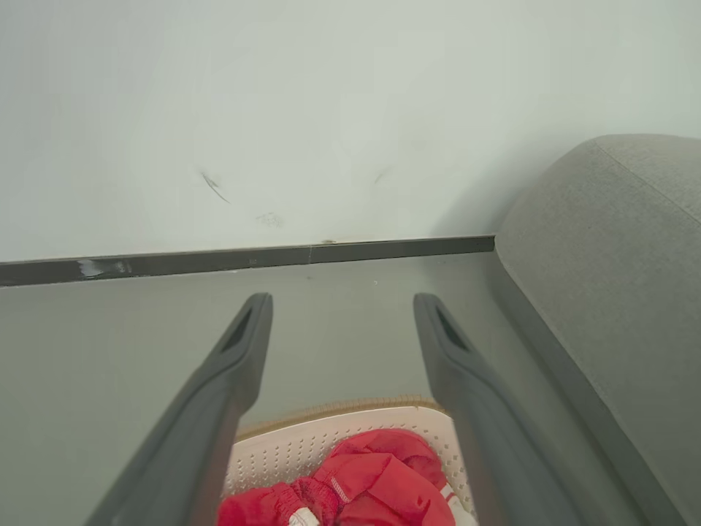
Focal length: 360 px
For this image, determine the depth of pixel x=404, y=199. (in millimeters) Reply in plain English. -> Pixel x=404, y=199 lies at roughly 624 mm from the camera.
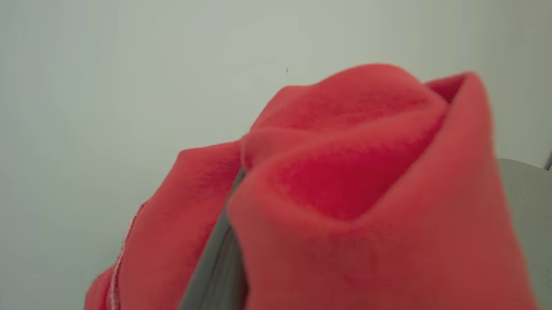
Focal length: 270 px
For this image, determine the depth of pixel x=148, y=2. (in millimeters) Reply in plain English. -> Pixel x=148, y=2 lies at roughly 333 mm from the camera.
